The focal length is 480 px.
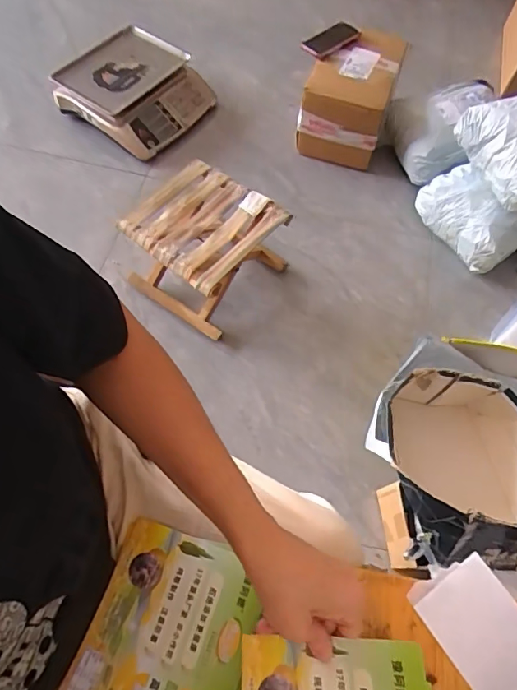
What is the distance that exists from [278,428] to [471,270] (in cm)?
61.7

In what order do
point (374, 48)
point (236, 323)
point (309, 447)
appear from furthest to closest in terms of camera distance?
1. point (374, 48)
2. point (236, 323)
3. point (309, 447)

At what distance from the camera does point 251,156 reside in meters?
1.31

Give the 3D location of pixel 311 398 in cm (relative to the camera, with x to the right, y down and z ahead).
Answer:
(11.5, 11.5, 102.9)

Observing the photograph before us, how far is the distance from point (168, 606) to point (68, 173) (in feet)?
3.93

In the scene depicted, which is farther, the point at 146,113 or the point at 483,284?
the point at 146,113

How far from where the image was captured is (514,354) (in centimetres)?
95.4

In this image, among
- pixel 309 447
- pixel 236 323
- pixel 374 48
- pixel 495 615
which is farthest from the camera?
pixel 374 48

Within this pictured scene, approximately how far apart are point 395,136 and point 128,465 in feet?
4.01

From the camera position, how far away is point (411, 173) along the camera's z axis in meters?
1.28

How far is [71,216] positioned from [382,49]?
3.015ft

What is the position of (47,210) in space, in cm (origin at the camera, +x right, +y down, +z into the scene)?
(-55.8, -35.4, 125.6)

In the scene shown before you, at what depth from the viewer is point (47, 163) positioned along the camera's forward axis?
130.6 centimetres

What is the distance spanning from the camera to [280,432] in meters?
1.01

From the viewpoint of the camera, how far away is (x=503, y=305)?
1153 mm

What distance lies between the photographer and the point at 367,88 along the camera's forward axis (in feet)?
4.26

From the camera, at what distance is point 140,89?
1.28m

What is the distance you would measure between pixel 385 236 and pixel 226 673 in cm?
107.9

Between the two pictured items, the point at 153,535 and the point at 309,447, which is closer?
the point at 153,535

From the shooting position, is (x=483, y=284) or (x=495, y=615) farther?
(x=483, y=284)

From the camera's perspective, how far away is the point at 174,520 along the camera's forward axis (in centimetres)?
45.7

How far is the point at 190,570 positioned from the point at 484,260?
0.99 metres

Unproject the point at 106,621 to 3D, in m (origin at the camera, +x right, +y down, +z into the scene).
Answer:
(-0.136, 0.247, 0.425)
